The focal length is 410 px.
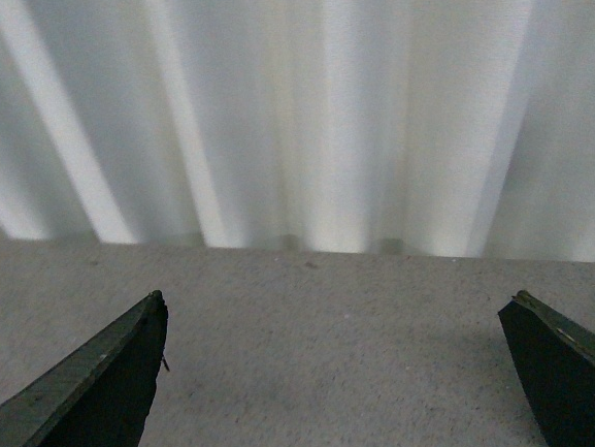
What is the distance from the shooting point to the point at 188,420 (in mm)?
353

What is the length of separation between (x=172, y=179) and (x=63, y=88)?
159mm

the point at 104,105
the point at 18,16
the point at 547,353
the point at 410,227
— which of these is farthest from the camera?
the point at 410,227

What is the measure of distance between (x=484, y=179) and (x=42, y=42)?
0.466 metres

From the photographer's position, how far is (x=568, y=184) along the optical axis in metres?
0.456

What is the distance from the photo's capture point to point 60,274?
0.523 metres

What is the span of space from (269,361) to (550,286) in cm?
32.0

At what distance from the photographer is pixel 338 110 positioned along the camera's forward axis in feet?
1.336

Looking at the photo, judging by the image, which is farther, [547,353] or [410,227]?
[410,227]

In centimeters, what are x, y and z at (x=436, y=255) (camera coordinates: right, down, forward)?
(17.3, 4.0, 51.0)

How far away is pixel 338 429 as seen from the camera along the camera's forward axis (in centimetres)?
34.0

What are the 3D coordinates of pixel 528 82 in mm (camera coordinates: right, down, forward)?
(210, -128, 369)

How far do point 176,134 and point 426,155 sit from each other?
0.276 meters

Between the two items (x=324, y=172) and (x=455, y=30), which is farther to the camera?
(x=324, y=172)

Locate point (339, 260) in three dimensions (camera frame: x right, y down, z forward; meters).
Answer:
(0.053, 0.046, 0.513)

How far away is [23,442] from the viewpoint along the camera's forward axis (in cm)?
5.7

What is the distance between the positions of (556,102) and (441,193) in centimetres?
14.4

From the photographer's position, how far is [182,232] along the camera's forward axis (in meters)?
0.584

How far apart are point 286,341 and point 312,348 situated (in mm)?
29

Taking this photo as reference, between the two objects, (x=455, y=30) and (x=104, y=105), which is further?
(x=104, y=105)

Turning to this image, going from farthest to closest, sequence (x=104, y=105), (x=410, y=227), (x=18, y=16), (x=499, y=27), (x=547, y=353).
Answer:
(x=410, y=227)
(x=104, y=105)
(x=18, y=16)
(x=499, y=27)
(x=547, y=353)

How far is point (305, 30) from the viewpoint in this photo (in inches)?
14.63

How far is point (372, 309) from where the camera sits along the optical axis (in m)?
0.444
